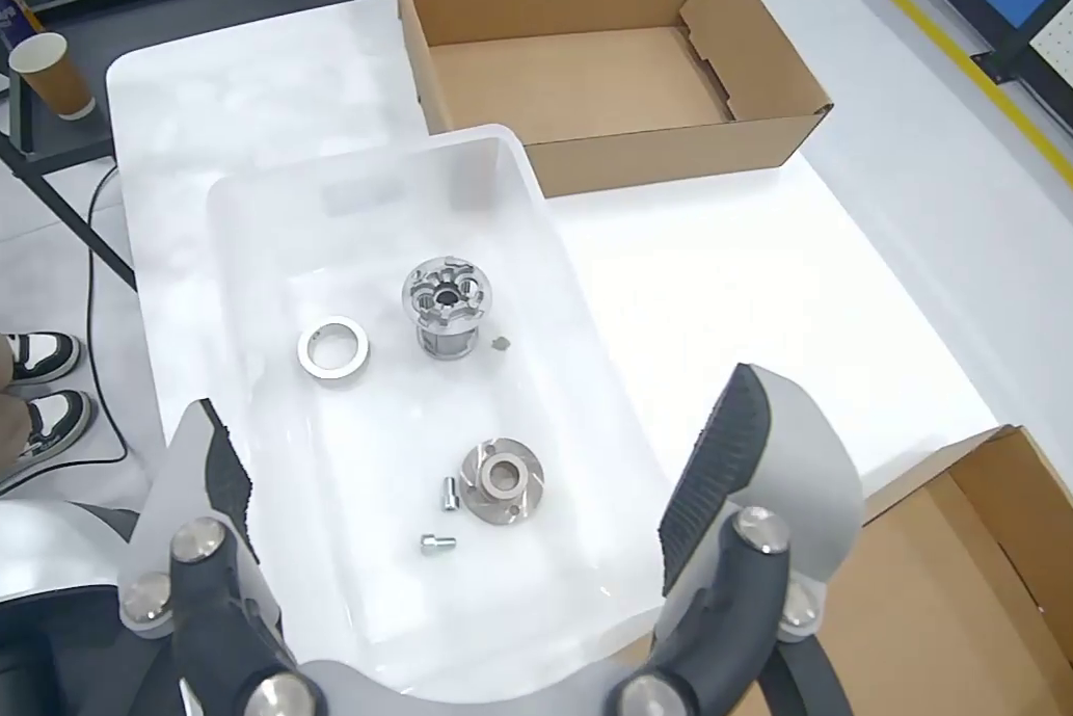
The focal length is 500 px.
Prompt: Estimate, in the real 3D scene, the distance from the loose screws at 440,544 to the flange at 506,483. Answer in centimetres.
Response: 5.5 cm.

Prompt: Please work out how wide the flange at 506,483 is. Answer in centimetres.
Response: 5.6 cm.

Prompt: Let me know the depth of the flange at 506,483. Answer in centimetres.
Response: 32.5 cm.

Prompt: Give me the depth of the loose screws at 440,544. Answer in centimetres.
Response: 30.7 cm.

